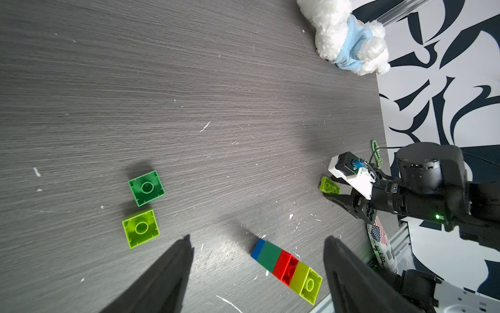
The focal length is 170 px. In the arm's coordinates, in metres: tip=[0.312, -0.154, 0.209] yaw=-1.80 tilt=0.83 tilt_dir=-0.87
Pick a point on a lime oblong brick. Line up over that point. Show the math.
Lime oblong brick: at (306, 281)
Spot straight below the gripper: (183, 207)
Error right in the picture ≈ 0.131 m
Error up in the picture ≈ -0.083 m
Picture right, in the arm's axes = (cos(yaw), sin(yaw)) = (cos(-1.80), sin(-1.80)) = (-0.227, -0.974)
Picture up, in the arm's axes = (-sin(yaw), cos(yaw)) = (0.974, -0.227)
Move = error right · picture right + error up · picture up = 0.131 · (-0.227, -0.974) + (-0.083) · (0.974, -0.227) = (-0.111, -0.109) m
Goal = tip + move = (0.312, -0.154) + (-0.111, -0.109) = (0.201, -0.263) m
Distance to move = √((-0.111)² + (-0.109)²) = 0.156 m
Lined up to begin with (within 0.02 m)? 0.156 ≥ 0.02, so no
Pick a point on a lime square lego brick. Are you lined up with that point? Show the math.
Lime square lego brick: at (139, 224)
Spot straight below the gripper: (183, 207)
Error right in the picture ≈ -0.052 m
Error up in the picture ≈ -0.014 m
Picture right, in the arm's axes = (cos(yaw), sin(yaw)) = (cos(-1.80), sin(-1.80)) = (-0.227, -0.974)
Picture up, in the arm's axes = (-sin(yaw), cos(yaw)) = (0.974, -0.227)
Move = error right · picture right + error up · picture up = -0.052 · (-0.227, -0.974) + (-0.014) · (0.974, -0.227) = (-0.002, 0.054) m
Goal = tip + move = (0.312, -0.154) + (-0.002, 0.054) = (0.310, -0.100) m
Distance to move = √((-0.002)² + 0.054²) = 0.054 m
Lined up (within 0.02 m)? 0.054 ≥ 0.02, so no
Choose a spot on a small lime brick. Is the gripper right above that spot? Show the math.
Small lime brick: at (329, 187)
Spot straight below the gripper: (183, 207)
Error right in the picture ≈ 0.328 m
Error up in the picture ≈ 0.020 m
Picture right, in the arm's axes = (cos(yaw), sin(yaw)) = (cos(-1.80), sin(-1.80)) = (-0.227, -0.974)
Picture up, in the arm's axes = (-sin(yaw), cos(yaw)) = (0.974, -0.227)
Move = error right · picture right + error up · picture up = 0.328 · (-0.227, -0.974) + 0.020 · (0.974, -0.227) = (-0.055, -0.324) m
Goal = tip + move = (0.312, -0.154) + (-0.055, -0.324) = (0.257, -0.478) m
Distance to move = √((-0.055)² + (-0.324)²) = 0.329 m
Lined up (within 0.02 m)? 0.329 ≥ 0.02, so no
